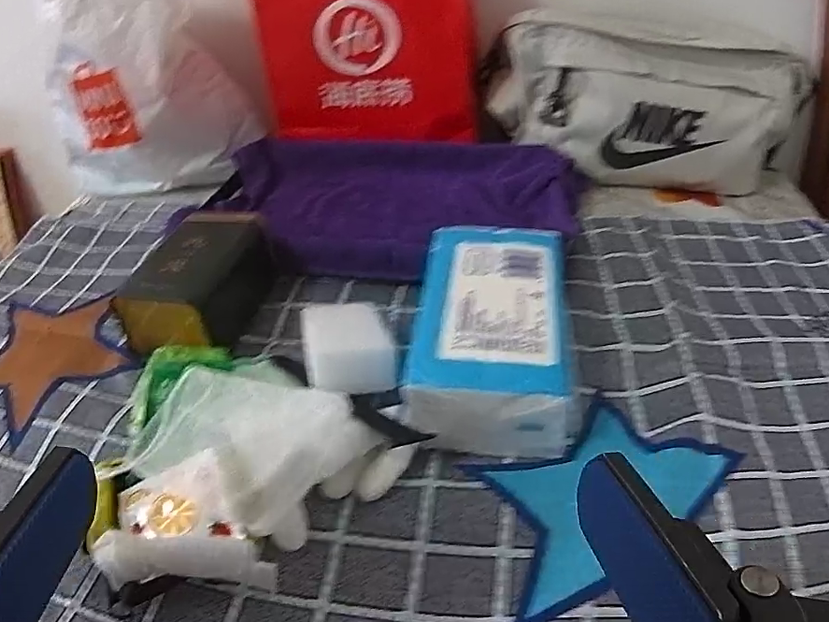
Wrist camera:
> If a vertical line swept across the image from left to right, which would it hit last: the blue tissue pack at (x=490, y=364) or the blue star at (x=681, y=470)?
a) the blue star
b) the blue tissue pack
a)
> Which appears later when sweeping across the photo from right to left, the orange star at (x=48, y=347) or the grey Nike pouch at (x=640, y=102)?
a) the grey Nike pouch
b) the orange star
b)
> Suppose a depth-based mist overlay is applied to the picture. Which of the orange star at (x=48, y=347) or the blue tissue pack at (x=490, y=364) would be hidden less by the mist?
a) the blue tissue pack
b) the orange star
a)
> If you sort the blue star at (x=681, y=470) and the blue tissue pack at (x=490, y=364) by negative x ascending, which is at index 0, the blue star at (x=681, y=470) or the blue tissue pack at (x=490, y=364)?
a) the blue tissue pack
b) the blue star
b)
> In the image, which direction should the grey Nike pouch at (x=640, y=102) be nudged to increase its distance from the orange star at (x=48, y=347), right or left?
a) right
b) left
a)
